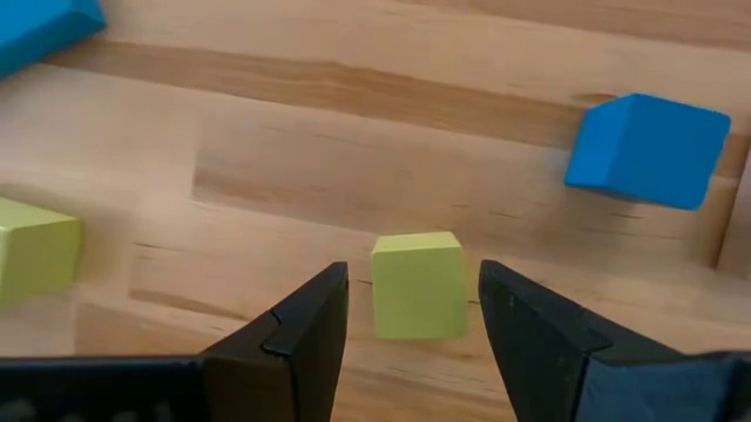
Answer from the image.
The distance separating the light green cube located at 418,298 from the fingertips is 0.014 meters.
